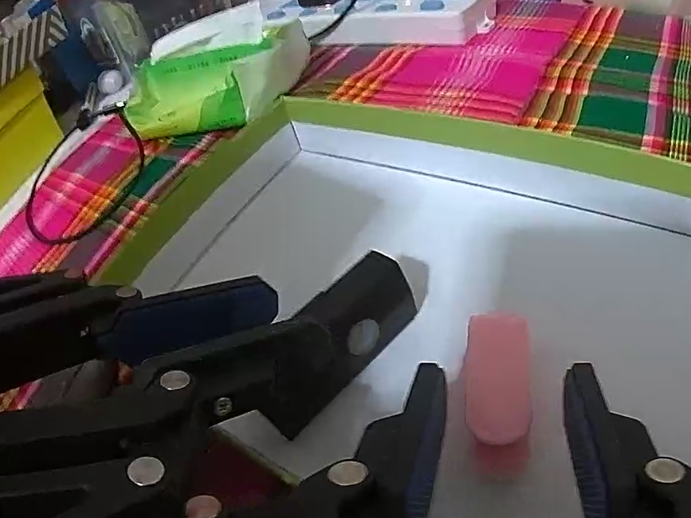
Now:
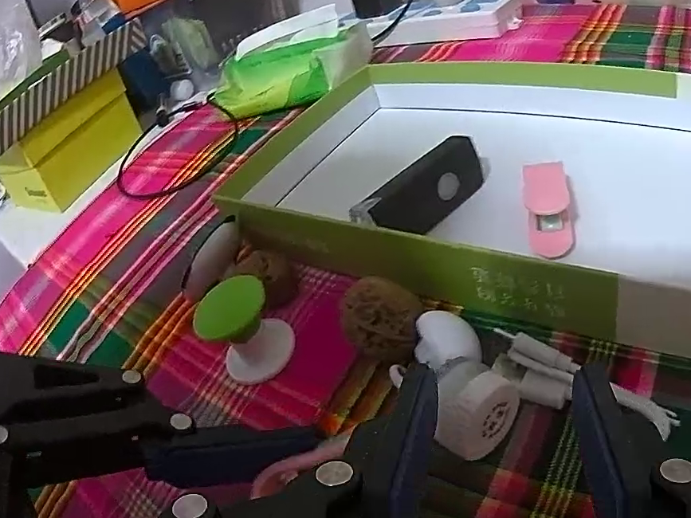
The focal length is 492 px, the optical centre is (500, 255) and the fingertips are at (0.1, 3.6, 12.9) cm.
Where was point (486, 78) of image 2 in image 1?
[438, 135]
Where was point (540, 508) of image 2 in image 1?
out of view
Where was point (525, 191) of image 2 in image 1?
[468, 378]
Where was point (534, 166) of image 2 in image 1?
[486, 321]
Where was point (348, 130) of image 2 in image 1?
[260, 182]
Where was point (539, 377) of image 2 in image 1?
out of view
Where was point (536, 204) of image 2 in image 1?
[482, 420]
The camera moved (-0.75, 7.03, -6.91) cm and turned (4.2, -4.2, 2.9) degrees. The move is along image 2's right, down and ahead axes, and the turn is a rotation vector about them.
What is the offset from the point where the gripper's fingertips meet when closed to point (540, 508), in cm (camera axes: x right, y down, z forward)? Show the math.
In image 1: out of view, so can't triangulate
Depth ≈ 12.8 cm
Right of the camera ≈ 1.2 cm
Down from the camera ≈ 7.3 cm
From the fingertips = (right, down, depth) - fingertips = (1.2, 7.3, 12.8) - (0.1, 3.6, 12.9) = (1.1, 3.7, -0.1) cm
Is that point where the fingertips would close? no
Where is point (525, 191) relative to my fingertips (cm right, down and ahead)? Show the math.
In image 1: (468, 378)
Lens distortion: small
With the camera's turn undone = (468, 378) rotated by (-4.2, 4.2, -2.9) degrees = (511, 417)
Disparity in y = 417 - 191 = 226 px
Pixels from centre = 417 - 255 = 162 px
Depth = (focal length * move down - pixels from centre * move ahead) / disparity = (492 * 7.03 - 162 * (-6.91)) / 226 = (3458.76 - (-1119.42)) / 226 = 4578.18 / 226 = 20.3 cm
Right of the camera = (x - centre x) * depth / focal length = (525 - 500) * 20.3 / 492 = 1.0 cm
Down from the camera = (y - centre y) * depth / focal length = (191 - 255) * 20.3 / 492 = -2.6 cm
From the fingertips = (right, down, depth) - fingertips = (1.0, -2.6, 20.3) - (0.1, 3.6, 12.9) = (0.9, -6.2, 7.4) cm
Is that point where the fingertips would close? no
